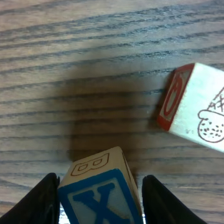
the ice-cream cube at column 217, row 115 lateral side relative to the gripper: right
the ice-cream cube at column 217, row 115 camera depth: 7.7 centimeters
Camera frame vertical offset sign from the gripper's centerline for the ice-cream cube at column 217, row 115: up
